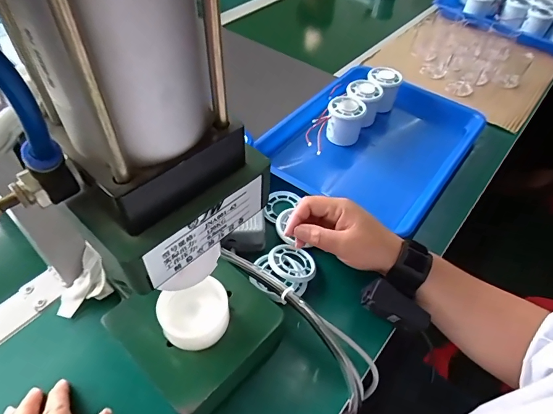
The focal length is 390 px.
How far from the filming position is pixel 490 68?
0.818 m

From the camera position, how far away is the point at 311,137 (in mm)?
644

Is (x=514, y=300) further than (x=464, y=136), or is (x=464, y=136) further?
(x=464, y=136)

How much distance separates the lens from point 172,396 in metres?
0.319

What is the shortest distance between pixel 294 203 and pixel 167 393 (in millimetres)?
287

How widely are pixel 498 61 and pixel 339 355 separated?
756mm

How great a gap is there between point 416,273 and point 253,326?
0.178 metres

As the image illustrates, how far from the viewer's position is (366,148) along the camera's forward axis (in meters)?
0.639

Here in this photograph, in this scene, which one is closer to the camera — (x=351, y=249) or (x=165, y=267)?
(x=165, y=267)

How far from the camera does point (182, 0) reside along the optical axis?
0.149 meters

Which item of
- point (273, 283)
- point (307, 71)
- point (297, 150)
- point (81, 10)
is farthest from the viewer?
point (307, 71)

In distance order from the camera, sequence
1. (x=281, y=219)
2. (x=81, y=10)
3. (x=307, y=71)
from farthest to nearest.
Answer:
(x=307, y=71), (x=281, y=219), (x=81, y=10)

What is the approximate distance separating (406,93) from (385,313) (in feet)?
1.475

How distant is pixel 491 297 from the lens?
0.428m

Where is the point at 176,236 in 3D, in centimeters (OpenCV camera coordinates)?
(-4.8, 1.4, 18.9)

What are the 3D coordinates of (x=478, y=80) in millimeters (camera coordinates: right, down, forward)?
(413, -260, 786)

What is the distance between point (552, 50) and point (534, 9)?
0.437ft

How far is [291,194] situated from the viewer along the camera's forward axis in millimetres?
533

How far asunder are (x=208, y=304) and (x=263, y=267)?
10.1 cm

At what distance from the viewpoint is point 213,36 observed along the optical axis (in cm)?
16.1

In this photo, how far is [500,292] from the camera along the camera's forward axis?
43.3cm

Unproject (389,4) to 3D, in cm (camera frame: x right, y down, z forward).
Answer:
(32.2, -57.9, 110.2)

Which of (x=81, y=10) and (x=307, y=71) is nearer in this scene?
(x=81, y=10)
